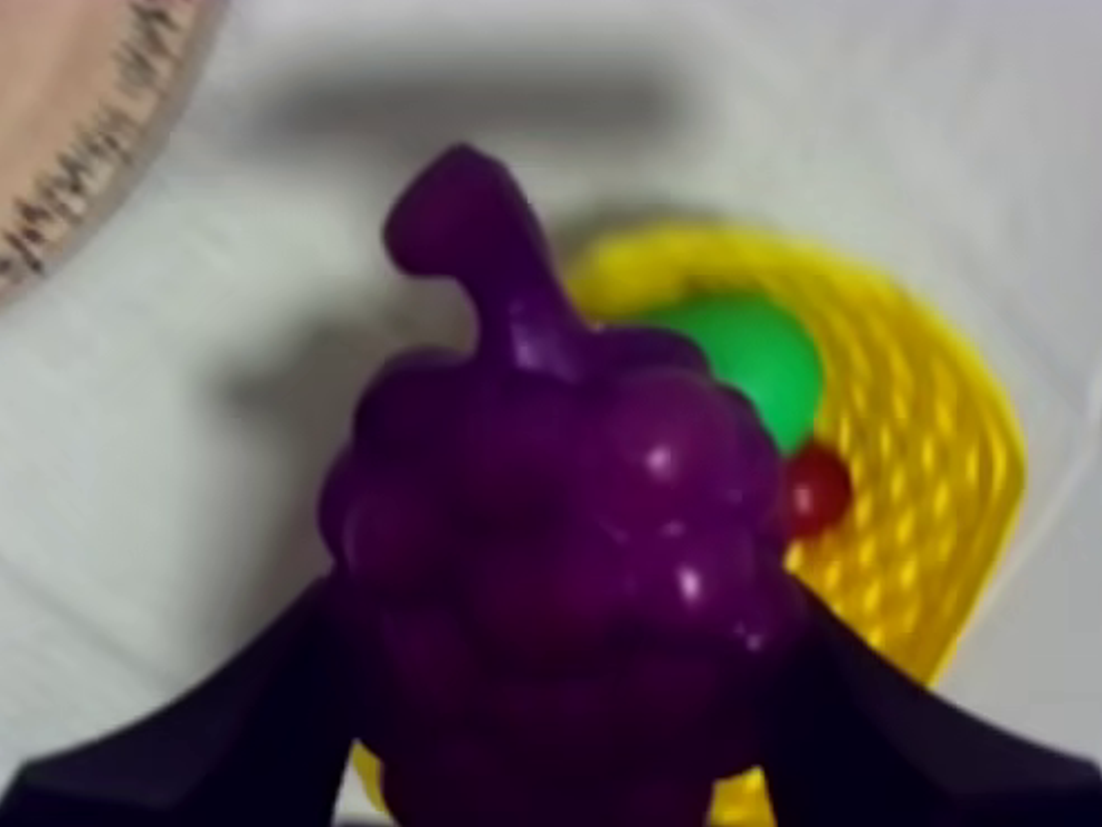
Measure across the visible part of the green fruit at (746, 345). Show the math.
True size ≈ 5.6 cm
Edges: (696, 298), (817, 410)
Apparent size = √((817 − 696)² + (410 − 298)²) = 165 px
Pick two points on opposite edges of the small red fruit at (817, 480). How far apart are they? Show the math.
True size ≈ 3.4 cm
Edges: (816, 443), (820, 532)
Apparent size = √((820 − 816)² + (532 − 443)²) = 89 px
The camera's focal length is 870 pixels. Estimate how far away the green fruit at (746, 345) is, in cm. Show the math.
Depth = focal length × true size ÷ apparent size = 870 × 5.6 ÷ 165 = 29.5 cm
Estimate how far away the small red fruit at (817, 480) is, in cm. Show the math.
Depth = focal length × true size ÷ apparent size = 870 × 3.4 ÷ 89 = 33.2 cm
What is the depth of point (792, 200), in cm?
33.2
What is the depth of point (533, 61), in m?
0.302
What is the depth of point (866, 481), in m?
0.329
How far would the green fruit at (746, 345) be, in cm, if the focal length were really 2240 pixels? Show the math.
Depth = focal length × true size ÷ apparent size = 2240 × 5.6 ÷ 165 = 76.0 cm
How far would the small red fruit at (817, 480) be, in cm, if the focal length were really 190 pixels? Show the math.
Depth = focal length × true size ÷ apparent size = 190 × 3.4 ÷ 89 = 7.3 cm
